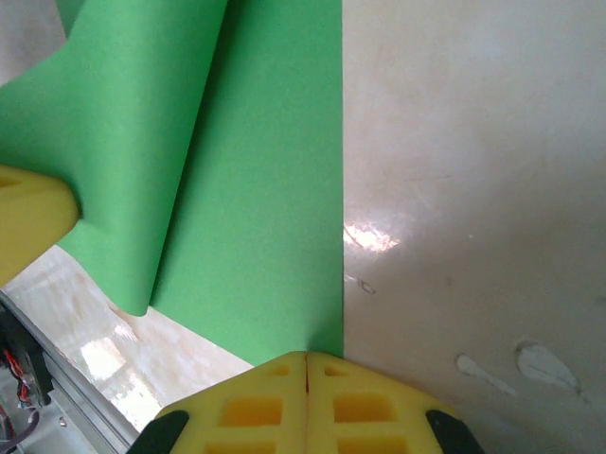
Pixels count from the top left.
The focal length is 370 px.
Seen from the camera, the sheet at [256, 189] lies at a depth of 9 cm.
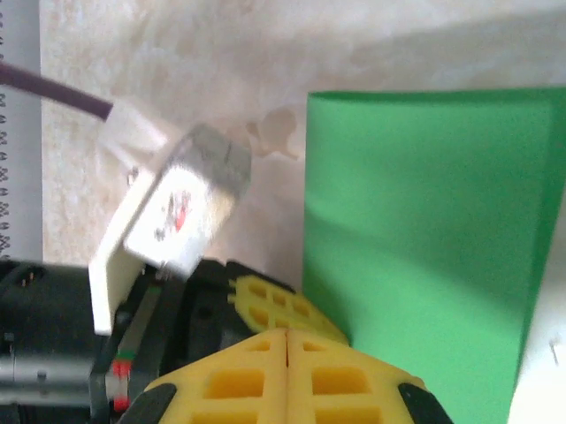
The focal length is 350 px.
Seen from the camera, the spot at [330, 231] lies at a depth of 16 cm.
